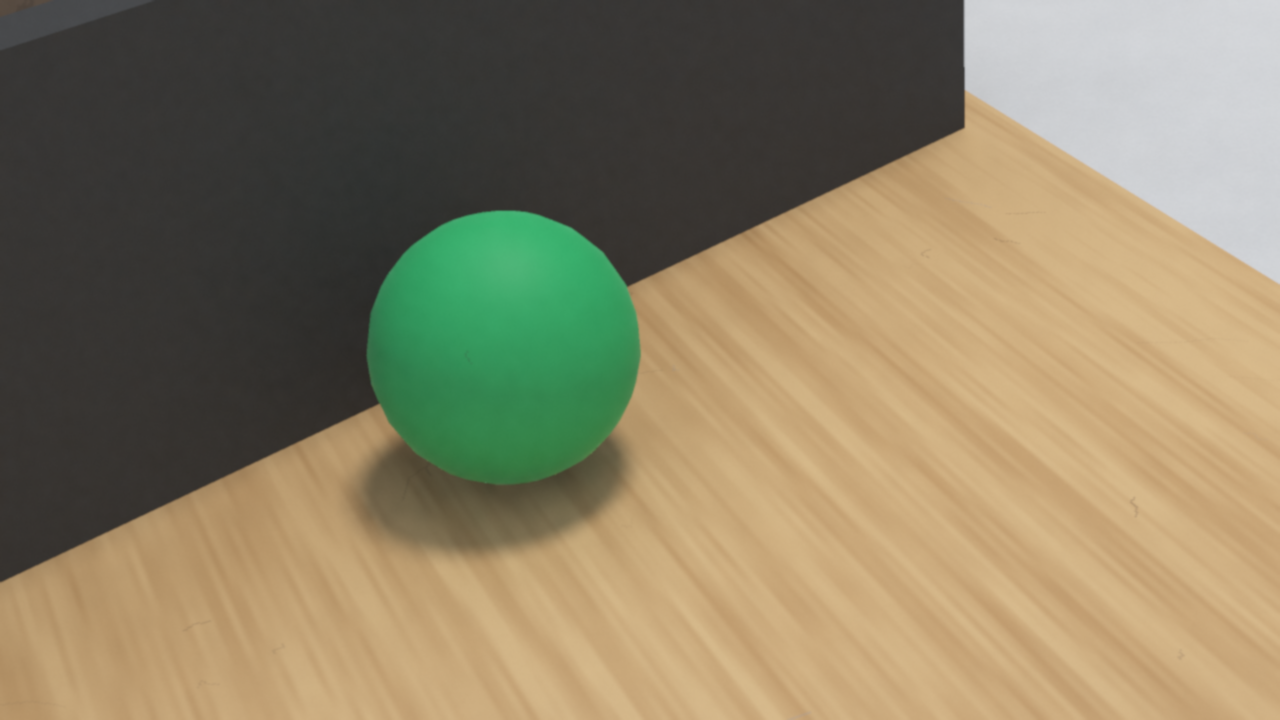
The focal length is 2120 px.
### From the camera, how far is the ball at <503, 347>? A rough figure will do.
289 mm

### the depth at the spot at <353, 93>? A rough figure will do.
315 mm

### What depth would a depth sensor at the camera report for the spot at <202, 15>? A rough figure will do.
293 mm

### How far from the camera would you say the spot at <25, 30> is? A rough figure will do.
281 mm

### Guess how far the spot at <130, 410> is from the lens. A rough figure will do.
307 mm

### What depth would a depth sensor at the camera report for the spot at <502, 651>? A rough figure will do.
278 mm

